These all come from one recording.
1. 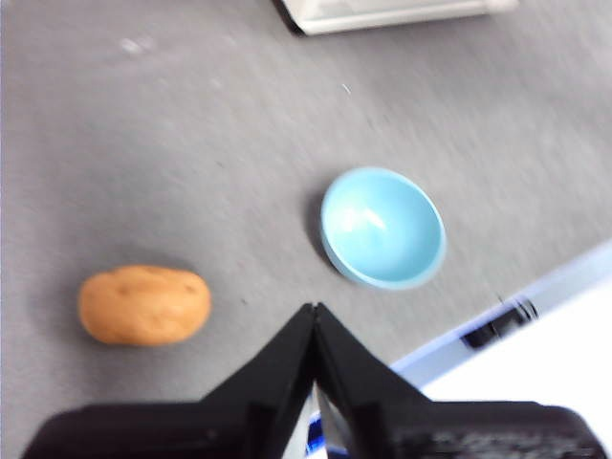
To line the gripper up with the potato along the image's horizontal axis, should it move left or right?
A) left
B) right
A) left
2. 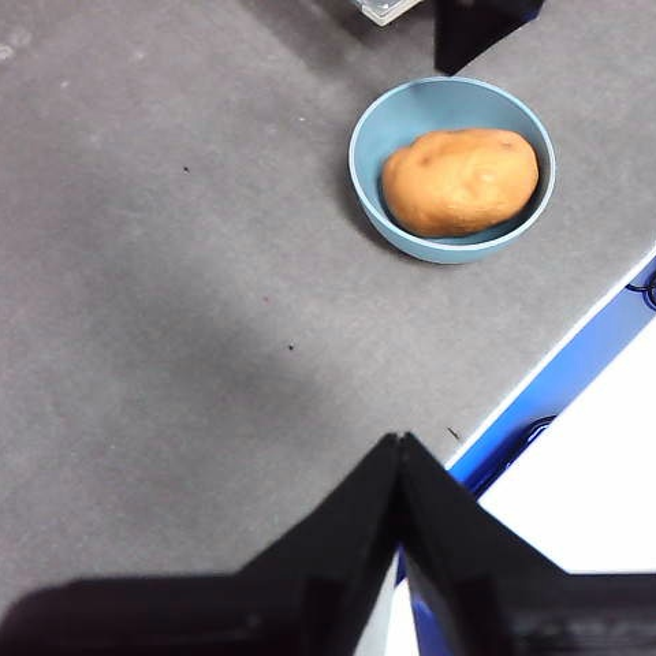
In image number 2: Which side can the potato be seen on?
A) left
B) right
B) right
